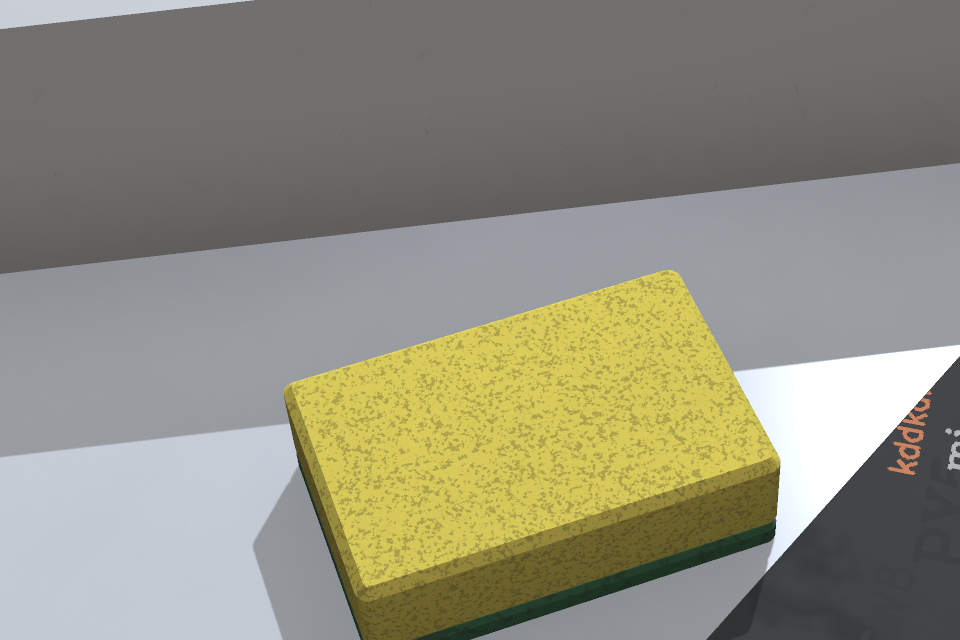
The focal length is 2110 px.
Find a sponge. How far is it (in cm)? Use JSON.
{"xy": [533, 463], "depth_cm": 42.2}
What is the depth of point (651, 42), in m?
0.467
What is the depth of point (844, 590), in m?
0.431
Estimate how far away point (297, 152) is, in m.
0.482
